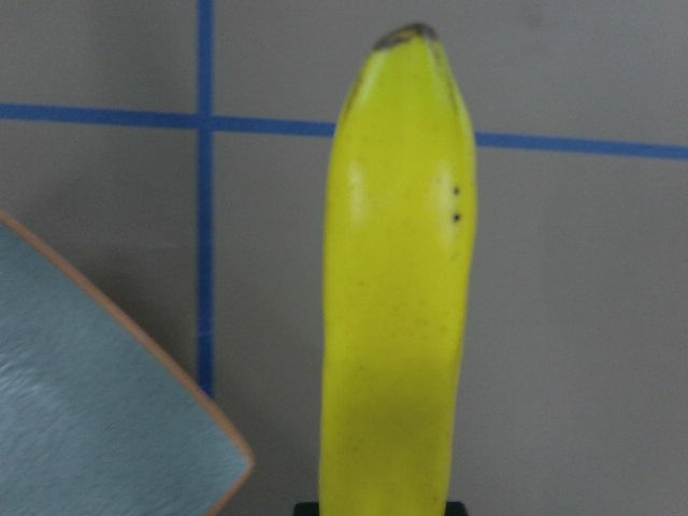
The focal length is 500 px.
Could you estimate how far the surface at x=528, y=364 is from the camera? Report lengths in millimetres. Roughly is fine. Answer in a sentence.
Measured from the camera, the surface at x=528, y=364 is 346 millimetres away.
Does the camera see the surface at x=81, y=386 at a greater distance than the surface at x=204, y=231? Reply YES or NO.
NO
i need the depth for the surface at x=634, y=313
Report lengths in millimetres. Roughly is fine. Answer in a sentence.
Looking through the camera, the surface at x=634, y=313 is about 354 millimetres away.
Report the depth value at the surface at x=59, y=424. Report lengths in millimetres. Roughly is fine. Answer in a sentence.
The distance between the lens and the surface at x=59, y=424 is 275 millimetres.
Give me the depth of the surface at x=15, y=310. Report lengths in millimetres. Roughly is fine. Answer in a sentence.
The estimated depth of the surface at x=15, y=310 from the camera is 265 millimetres.
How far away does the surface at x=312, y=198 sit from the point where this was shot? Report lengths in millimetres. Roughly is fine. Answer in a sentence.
The image puts the surface at x=312, y=198 at a depth of 332 millimetres.
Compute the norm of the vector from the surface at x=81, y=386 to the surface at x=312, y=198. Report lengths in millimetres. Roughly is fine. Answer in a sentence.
The distance from the surface at x=81, y=386 to the surface at x=312, y=198 is 176 millimetres.
